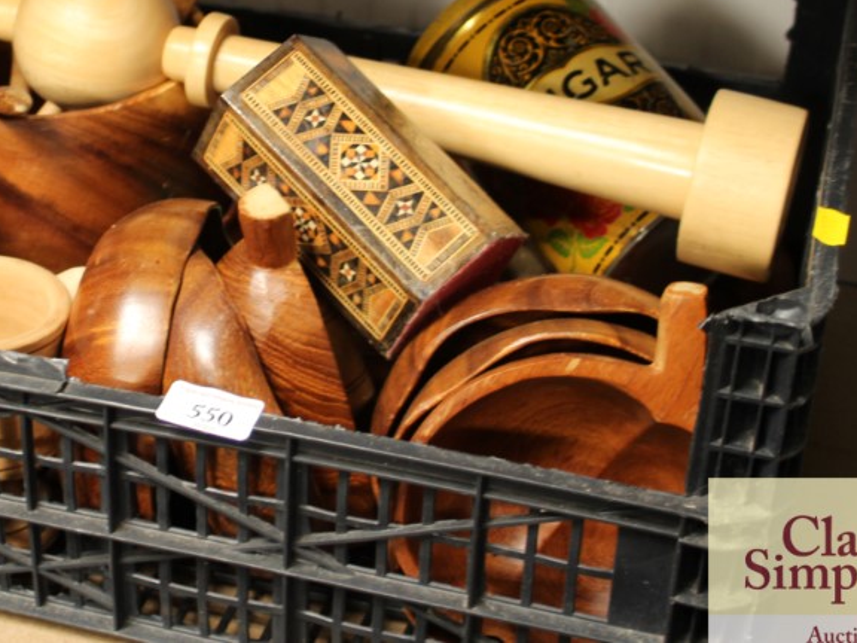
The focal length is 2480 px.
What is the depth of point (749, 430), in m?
0.868
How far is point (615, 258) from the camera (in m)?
1.021
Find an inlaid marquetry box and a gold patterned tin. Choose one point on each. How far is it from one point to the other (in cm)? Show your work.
Inlaid marquetry box: at (357, 188), depth: about 97.9 cm
Gold patterned tin: at (573, 66), depth: about 107.2 cm
Offset in the image plane: about 11.1 cm
Depth offset = 107.2 - 97.9 = 9.3 cm
Distance = sqrt(offset in the image plane^2 + depth offset^2) = sqrt(11.1^2 + 9.3^2) = 14.5 cm
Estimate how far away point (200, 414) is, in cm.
90.5
